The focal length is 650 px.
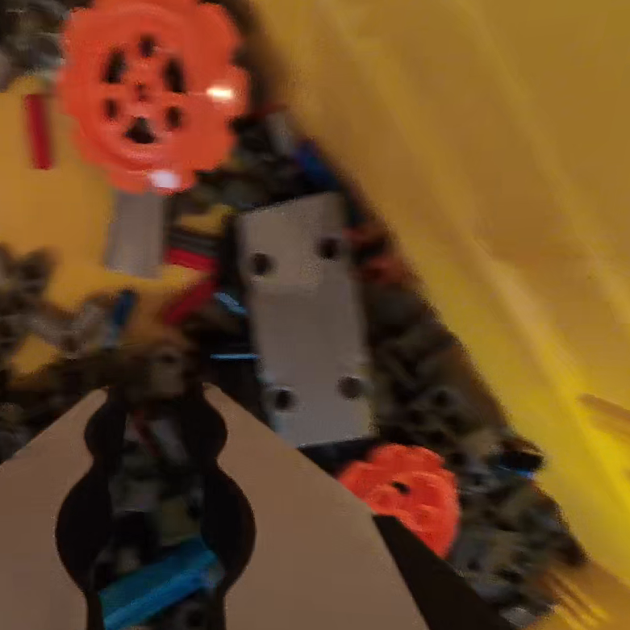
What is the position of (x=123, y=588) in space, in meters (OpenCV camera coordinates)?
(-0.049, 0.070, 0.151)

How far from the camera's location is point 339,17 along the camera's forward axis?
4.91 inches

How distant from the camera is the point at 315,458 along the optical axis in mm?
170

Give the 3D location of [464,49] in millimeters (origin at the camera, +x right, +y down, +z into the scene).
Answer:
(18, -35, 108)

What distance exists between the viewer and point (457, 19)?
0.344 feet

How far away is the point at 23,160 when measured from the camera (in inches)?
6.05

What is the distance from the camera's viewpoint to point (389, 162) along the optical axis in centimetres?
14.4

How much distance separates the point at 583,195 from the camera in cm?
11.0

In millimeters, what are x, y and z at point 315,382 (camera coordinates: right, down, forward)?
(-1, 17, 155)

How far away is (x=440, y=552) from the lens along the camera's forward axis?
0.571 feet

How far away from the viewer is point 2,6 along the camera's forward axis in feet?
0.47

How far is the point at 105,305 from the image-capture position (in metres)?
0.16
